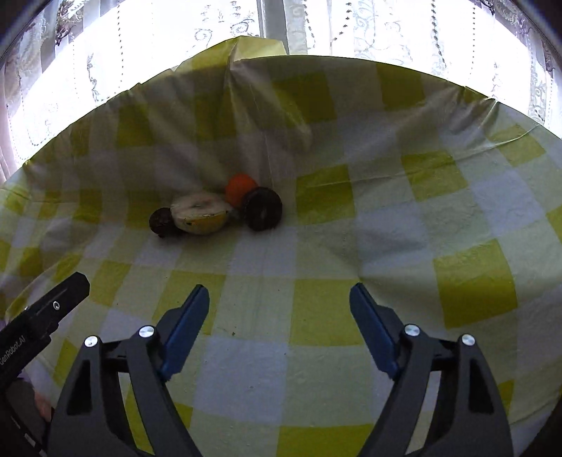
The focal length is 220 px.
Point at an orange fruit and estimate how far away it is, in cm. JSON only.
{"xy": [240, 189], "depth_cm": 20.6}
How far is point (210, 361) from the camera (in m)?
0.123
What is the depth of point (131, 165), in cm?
21.3
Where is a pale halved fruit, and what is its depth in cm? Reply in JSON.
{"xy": [201, 214], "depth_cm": 19.1}
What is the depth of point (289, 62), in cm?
17.0
